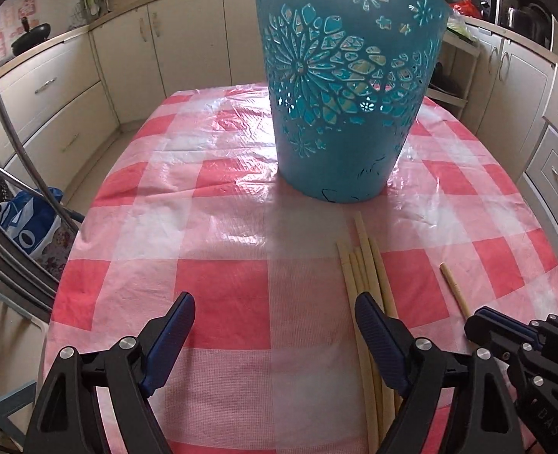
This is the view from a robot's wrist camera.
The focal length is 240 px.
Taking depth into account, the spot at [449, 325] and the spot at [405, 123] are 0.131 metres apart.
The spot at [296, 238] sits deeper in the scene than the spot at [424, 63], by 0.068 metres.
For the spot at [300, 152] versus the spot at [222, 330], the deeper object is the spot at [300, 152].
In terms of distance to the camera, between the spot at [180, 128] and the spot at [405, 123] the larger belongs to the spot at [180, 128].
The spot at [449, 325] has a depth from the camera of 0.112 metres.
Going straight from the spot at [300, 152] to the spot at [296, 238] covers 0.059 metres.
